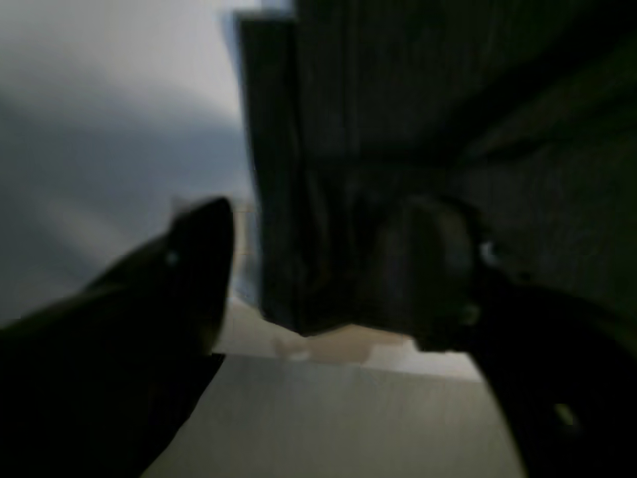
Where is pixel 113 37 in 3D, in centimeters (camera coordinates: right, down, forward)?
(-9.4, -9.2, 16.7)

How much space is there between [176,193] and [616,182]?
19.6 centimetres

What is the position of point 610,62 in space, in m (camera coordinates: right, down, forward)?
(0.105, -0.063, 0.126)

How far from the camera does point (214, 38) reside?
15.9 centimetres

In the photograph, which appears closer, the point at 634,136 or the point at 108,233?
the point at 634,136

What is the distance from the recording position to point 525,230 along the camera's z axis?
0.148 m

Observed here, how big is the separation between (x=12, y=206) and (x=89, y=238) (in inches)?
2.02

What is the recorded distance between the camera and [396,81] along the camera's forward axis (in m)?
0.138

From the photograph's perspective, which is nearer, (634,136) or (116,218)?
(634,136)

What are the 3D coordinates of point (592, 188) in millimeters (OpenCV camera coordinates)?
(109, -20, 140)

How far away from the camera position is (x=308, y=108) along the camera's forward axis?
0.476ft

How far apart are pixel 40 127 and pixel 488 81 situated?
217 mm

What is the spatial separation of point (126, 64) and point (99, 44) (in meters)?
0.015

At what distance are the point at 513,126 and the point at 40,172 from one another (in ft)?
0.779

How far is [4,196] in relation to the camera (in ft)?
0.692

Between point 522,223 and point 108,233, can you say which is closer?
point 522,223

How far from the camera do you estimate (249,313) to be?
0.196m

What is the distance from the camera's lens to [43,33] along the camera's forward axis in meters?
0.172

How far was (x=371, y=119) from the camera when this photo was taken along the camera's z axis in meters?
0.143

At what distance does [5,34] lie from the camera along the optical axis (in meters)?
0.176

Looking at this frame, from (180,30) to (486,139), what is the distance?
138 mm
